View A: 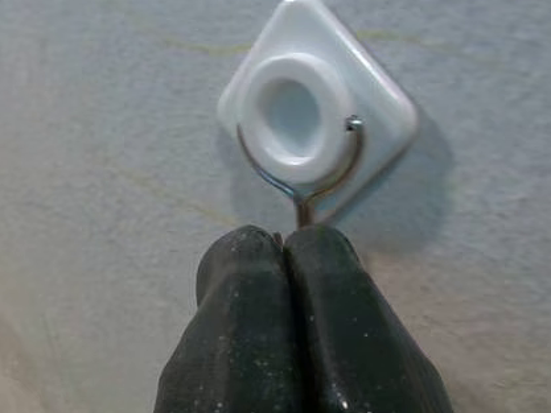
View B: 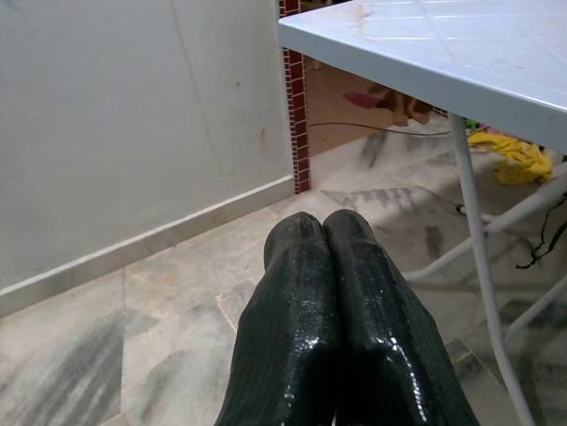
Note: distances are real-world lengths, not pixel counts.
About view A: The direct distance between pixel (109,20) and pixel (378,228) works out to 9.3cm.
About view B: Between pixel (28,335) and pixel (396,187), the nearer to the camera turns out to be pixel (28,335).
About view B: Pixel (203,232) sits 131.6cm from the camera.
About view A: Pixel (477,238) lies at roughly 10.8cm from the camera.
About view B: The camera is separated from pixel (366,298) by 6.4cm.
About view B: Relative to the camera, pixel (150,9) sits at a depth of 90.3cm.
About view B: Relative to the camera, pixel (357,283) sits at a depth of 6.7cm.
